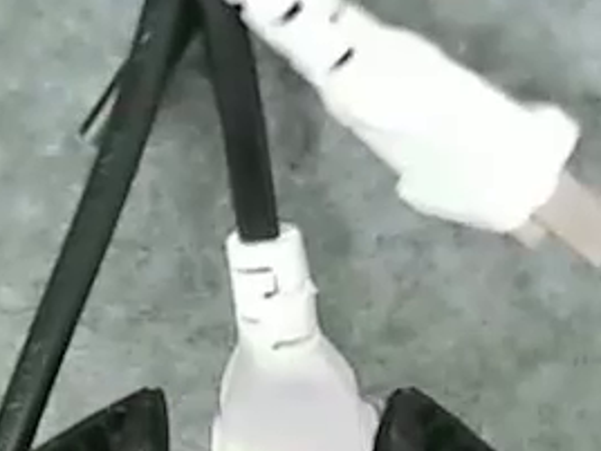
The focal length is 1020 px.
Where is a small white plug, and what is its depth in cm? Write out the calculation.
Position in the image: (294, 427)
Edge pixels: (223, 377), (357, 387)
Apparent span = sqrt((357 - 223)^2 + (387 - 377)^2) = 134 px
Actual span: about 1.8 cm
Distance from the camera = focal length * actual span / apparent span = 1020 * 1.8 / 134 = 13.7 cm
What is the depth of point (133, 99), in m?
0.12
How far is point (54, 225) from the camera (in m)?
0.14
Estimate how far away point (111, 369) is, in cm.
15.0
